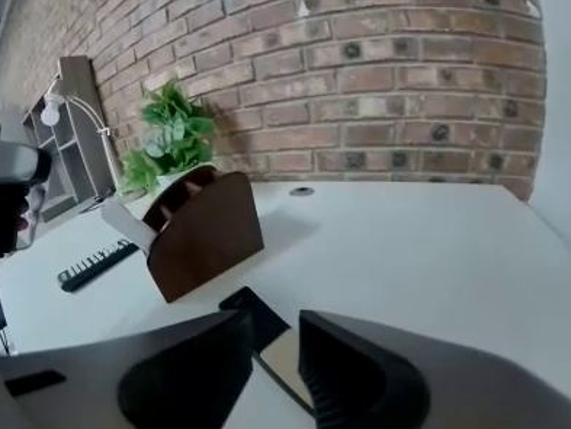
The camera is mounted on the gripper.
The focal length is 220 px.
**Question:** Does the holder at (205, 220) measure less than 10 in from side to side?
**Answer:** Yes

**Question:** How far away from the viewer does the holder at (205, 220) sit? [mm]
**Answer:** It's 252 mm away.

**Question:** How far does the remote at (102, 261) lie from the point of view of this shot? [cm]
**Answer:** Looks like 31.5 cm.

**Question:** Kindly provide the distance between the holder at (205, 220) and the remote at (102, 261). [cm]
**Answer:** Close to 23.4 cm.

